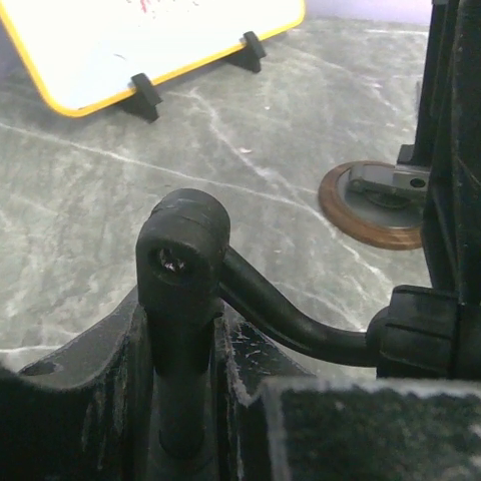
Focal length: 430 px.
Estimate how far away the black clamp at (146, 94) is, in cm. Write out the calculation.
True size: about 3.3 cm
Endpoints: (136, 115), (152, 82)
Size in pixels = sqrt((152 - 136)^2 + (115 - 82)^2) = 37 px
Distance from the camera = focal length * true size / size in pixels = 430 * 3.3 / 37 = 38.4 cm
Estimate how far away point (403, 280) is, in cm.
27.7
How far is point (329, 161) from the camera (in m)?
0.361
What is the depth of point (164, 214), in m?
0.095
